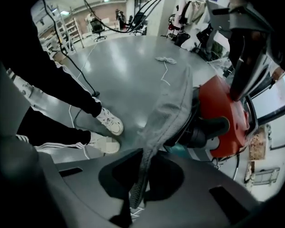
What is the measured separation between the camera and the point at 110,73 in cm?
64.6

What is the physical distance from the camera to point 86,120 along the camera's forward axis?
49.3cm

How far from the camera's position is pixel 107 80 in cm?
61.7

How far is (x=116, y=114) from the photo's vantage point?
53.2 centimetres

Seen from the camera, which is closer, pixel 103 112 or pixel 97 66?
pixel 103 112

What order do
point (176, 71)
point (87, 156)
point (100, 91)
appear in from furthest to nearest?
point (176, 71) → point (100, 91) → point (87, 156)

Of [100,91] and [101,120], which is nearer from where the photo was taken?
[101,120]

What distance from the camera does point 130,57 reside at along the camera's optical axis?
2.458ft

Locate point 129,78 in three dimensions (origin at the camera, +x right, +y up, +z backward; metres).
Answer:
(-0.131, 0.350, -0.641)

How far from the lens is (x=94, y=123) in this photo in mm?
495

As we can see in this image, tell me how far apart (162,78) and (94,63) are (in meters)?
0.905

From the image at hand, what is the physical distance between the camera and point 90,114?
0.512 meters

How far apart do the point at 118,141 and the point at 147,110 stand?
1.080ft

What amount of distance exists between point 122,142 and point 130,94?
1.290ft

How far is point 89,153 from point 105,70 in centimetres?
83.1

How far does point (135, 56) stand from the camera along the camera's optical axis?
76.6 cm

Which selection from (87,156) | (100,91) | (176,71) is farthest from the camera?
(176,71)

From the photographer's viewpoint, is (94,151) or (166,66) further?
(166,66)

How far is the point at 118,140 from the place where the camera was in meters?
0.477

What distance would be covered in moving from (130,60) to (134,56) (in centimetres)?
11.5

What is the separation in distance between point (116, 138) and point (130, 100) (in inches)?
12.92

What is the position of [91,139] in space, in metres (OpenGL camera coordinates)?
(-0.308, -0.155, -0.347)

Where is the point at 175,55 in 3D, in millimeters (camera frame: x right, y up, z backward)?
(556, 997, -887)
